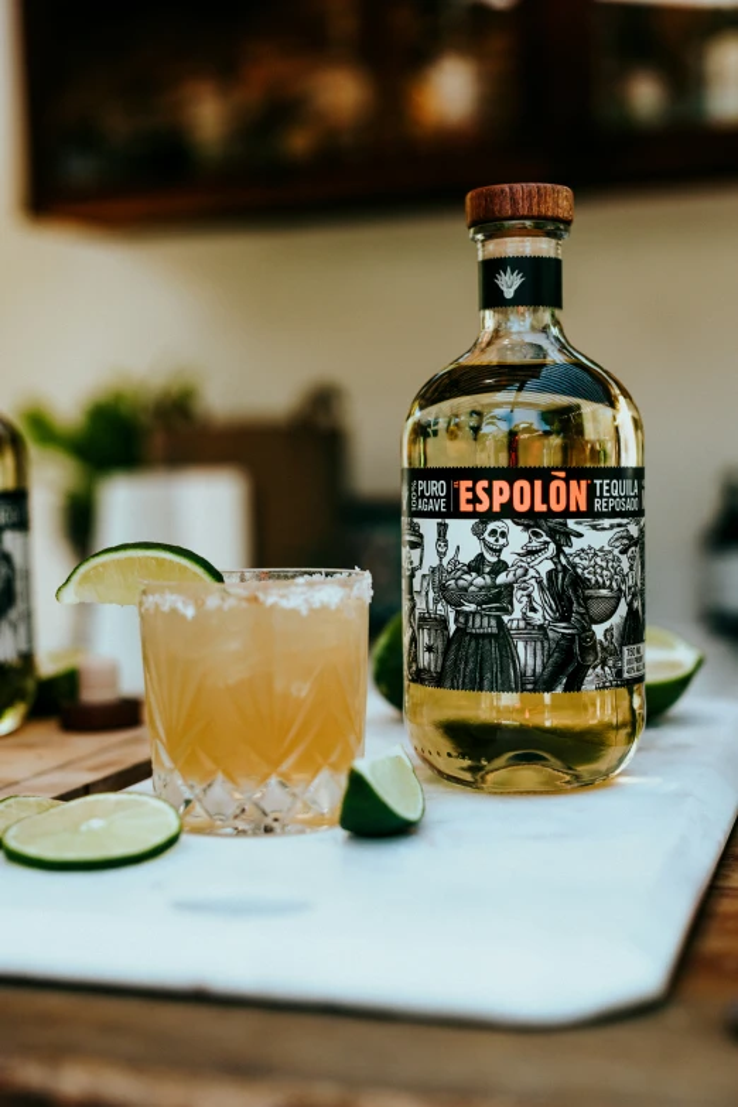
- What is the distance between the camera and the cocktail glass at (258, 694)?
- Roughly 0.710 m.
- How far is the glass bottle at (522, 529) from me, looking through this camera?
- Roughly 0.721 m.
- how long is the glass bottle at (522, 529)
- Roughly 0.236 m.
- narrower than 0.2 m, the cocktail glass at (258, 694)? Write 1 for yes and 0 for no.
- 1
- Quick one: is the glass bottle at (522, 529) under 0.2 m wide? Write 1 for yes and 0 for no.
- 1
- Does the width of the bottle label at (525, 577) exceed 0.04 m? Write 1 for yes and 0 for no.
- 1
